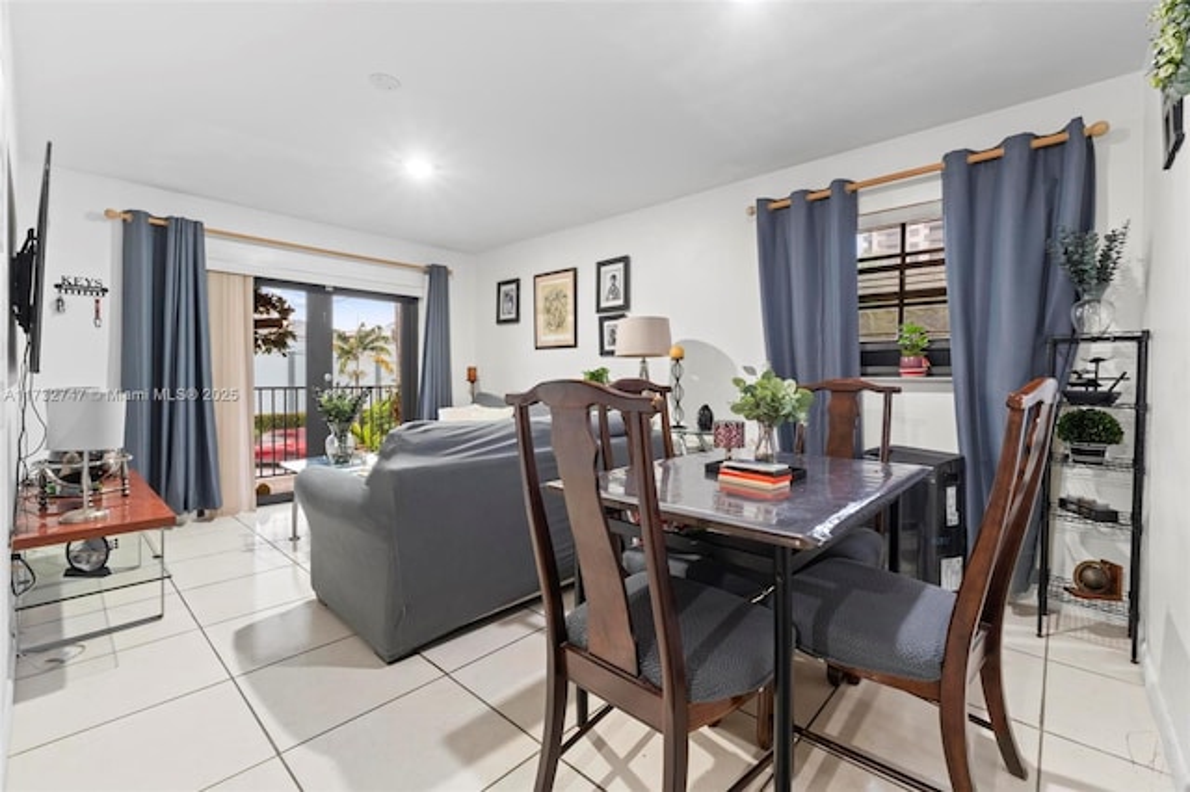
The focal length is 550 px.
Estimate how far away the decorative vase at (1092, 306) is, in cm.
238.3
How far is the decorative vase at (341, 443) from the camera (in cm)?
352.3
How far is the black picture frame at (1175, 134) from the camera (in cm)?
174.6
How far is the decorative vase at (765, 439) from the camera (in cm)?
180.9
